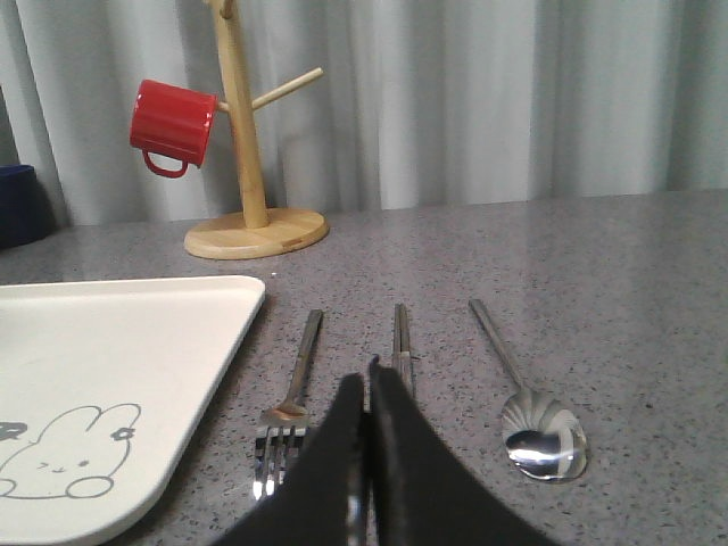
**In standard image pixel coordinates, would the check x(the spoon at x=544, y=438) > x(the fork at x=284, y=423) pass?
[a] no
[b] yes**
b

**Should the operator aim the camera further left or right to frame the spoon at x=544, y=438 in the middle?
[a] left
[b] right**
b

